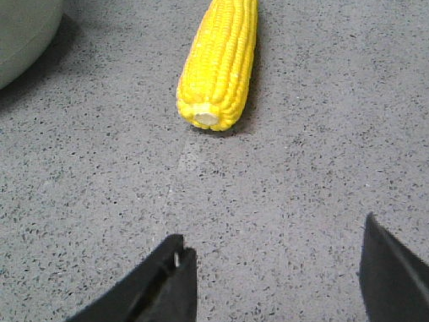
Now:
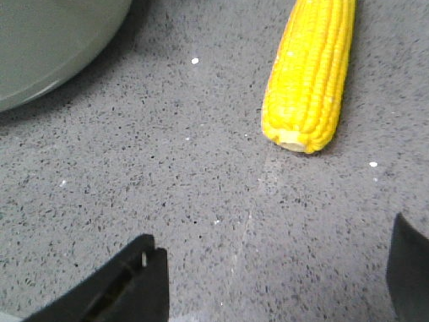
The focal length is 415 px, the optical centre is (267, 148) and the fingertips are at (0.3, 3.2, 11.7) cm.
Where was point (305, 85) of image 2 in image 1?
[213, 64]
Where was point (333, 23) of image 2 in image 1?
[236, 22]
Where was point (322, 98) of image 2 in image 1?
[228, 74]
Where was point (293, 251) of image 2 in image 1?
[213, 213]
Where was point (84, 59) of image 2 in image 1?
[5, 76]
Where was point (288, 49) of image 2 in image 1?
[197, 42]
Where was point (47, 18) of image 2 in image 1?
out of view
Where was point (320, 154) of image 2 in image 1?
[235, 133]
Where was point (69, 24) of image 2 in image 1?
out of view
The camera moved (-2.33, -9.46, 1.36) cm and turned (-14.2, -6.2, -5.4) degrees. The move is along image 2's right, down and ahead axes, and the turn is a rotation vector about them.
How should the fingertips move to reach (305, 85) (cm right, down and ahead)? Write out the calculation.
In image 1: (213, 64)
Lens distortion: small
Corrected for the turn = (213, 64) rotated by (14.2, 6.2, 5.4) degrees = (270, -53)
Parallax in y = -53 - 85 = -138 px
Pixels from centre = -53 - 148 = -201 px
Depth = (focal length * move down - pixels from centre * move ahead) / parallax = (415 * (-9.46) - (-201) * 1.36) / (-138) = (-3925.9 - (-273.36)) / (-138) = -3652.54 / (-138) = 26.5 cm
Right of the camera = (x - centre x) * depth / focal length = (305 - 267) * 26.5 / 415 = 2.4 cm
Down from the camera = (y - centre y) * depth / focal length = (85 - 148) * 26.5 / 415 = -4.0 cm
Offset = (right, down, depth) - fingertips = (2.4, -4.0, 26.5) - (0.3, 3.2, 11.7) = (2.1, -7.2, 14.8) cm
Is that point where the fingertips would close? no
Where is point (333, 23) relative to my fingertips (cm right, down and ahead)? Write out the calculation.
In image 1: (236, 22)
Lens distortion: small
Corrected for the turn = (236, 22) rotated by (14.2, 6.2, 5.4) degrees = (299, -103)
Parallax in y = -103 - 23 = -126 px
Pixels from centre = -103 - 148 = -251 px
Depth = (focal length * move down - pixels from centre * move ahead) / parallax = (415 * (-9.46) - (-251) * 1.36) / (-126) = (-3925.9 - (-341.36)) / (-126) = -3584.54 / (-126) = 28.4 cm
Right of the camera = (x - centre x) * depth / focal length = (333 - 267) * 28.4 / 415 = 4.5 cm
Down from the camera = (y - centre y) * depth / focal length = (23 - 148) * 28.4 / 415 = -8.6 cm
Offset = (right, down, depth) - fingertips = (4.5, -8.6, 28.4) - (0.3, 3.2, 11.7) = (4.2, -11.8, 16.7) cm
Is that point where the fingertips would close? no
